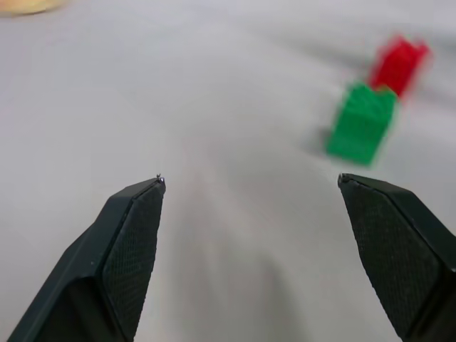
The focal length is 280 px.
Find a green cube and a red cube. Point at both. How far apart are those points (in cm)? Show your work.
Green cube: pixel (360, 125), depth ≈ 16.8 cm
Red cube: pixel (397, 63), depth ≈ 21.5 cm
Offset across the image ≈ 7.6 cm
Depth offset = 21.5 − 16.8 = 4.7 cm
Distance = √(offset across the image² + depth offset²) = √(7.6² + 4.7²) = 8.9 cm
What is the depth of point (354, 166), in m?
0.183
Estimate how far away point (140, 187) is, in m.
0.086
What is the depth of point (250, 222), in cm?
15.1
